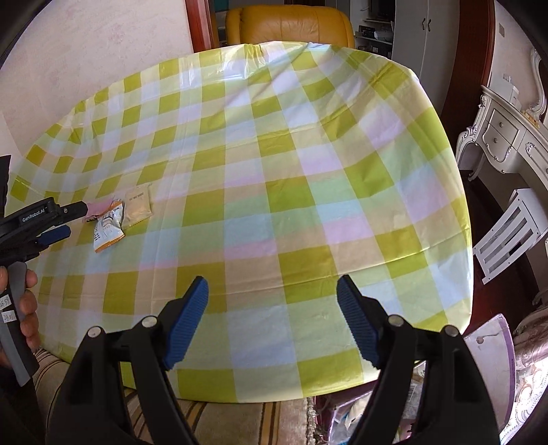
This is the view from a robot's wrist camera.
**Question:** The spot at [372, 61] — depth (cm)? Answer in a sentence.
**Answer:** The camera sees the spot at [372, 61] at a depth of 24.4 centimetres.

**Question:** The spot at [327, 60] — depth (cm)? Answer in a sentence.
**Answer:** The camera sees the spot at [327, 60] at a depth of 35.4 centimetres.

**Question:** The spot at [372, 122] — depth (cm)? Answer in a sentence.
**Answer:** The camera sees the spot at [372, 122] at a depth of 25.5 centimetres.

**Question:** The spot at [260, 135] — depth (cm)? Answer in a sentence.
**Answer:** The camera sees the spot at [260, 135] at a depth of 34.4 centimetres.

**Question:** The spot at [318, 358] — depth (cm)? Answer in a sentence.
**Answer:** The camera sees the spot at [318, 358] at a depth of 15.6 centimetres.

**Question:** The spot at [445, 183] — depth (cm)? Answer in a sentence.
**Answer:** The camera sees the spot at [445, 183] at a depth of 18.0 centimetres.

**Question:** Please tell me the depth of the spot at [319, 290] as seen from the camera. Give it in cm. Answer in a sentence.
**Answer:** The scene depth at the spot at [319, 290] is 19.5 centimetres.

**Question:** Calculate the distance from the spot at [372, 122] to the spot at [372, 61]. Give it in cm. Reply in plain English.
**Answer:** Straight-line distance, the spot at [372, 122] to the spot at [372, 61]: 12.7 centimetres.

